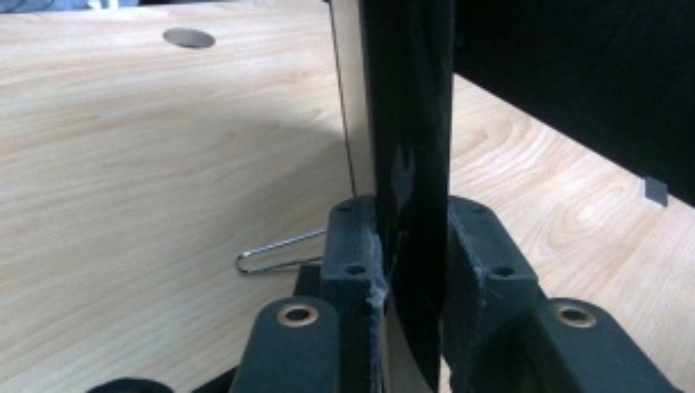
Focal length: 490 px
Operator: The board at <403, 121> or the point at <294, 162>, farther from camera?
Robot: point at <294, 162>
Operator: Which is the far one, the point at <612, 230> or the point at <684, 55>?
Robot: point at <684, 55>
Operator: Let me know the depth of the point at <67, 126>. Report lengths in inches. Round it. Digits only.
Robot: 14
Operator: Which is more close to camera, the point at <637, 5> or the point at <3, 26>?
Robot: point at <3, 26>
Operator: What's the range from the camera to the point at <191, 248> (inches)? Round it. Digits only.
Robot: 11
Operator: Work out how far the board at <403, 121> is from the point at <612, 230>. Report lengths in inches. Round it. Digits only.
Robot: 15
